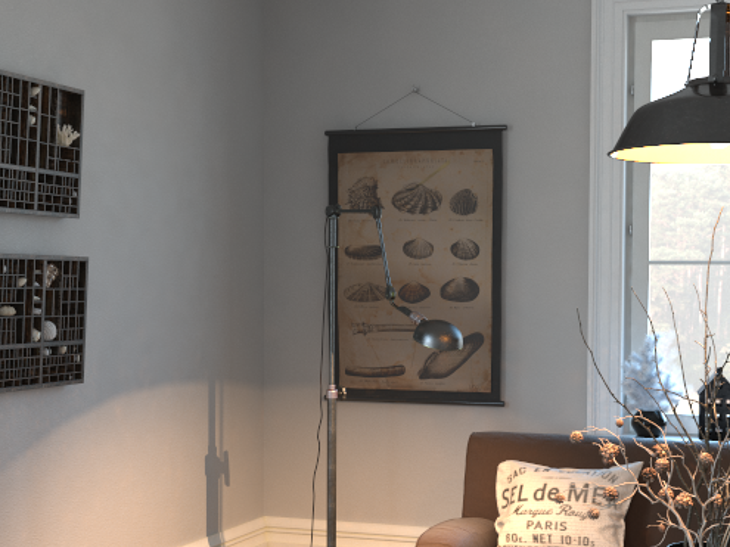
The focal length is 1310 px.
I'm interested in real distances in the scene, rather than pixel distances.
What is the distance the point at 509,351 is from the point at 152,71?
5.80 ft

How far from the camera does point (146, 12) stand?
4.82 m

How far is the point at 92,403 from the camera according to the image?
4.49 metres

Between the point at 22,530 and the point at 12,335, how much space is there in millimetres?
629

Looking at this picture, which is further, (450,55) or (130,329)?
(450,55)

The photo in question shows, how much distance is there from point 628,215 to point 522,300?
0.54m

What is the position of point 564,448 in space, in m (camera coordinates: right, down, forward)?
(0.71, 0.62, 4.59)

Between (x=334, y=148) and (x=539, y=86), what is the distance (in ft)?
2.95

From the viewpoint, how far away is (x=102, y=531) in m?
4.54

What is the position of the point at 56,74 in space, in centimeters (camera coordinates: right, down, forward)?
(-99, -64, 432)

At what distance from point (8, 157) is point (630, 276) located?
245 centimetres

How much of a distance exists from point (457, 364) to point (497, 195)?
708mm

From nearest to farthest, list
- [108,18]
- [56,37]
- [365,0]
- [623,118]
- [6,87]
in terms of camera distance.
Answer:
[6,87]
[56,37]
[108,18]
[623,118]
[365,0]

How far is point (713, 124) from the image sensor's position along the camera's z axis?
273 cm

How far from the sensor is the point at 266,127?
18.7 ft

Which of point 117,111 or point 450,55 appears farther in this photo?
point 450,55

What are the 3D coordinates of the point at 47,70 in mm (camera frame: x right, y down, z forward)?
(-1006, -645, 4274)

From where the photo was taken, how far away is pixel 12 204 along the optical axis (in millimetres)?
4023

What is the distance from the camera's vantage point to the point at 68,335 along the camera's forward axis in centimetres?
427

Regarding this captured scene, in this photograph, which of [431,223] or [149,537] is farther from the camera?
[431,223]

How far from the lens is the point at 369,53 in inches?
217

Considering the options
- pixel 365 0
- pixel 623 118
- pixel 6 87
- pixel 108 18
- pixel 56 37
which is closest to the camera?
pixel 6 87

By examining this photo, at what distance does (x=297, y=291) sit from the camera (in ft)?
18.5
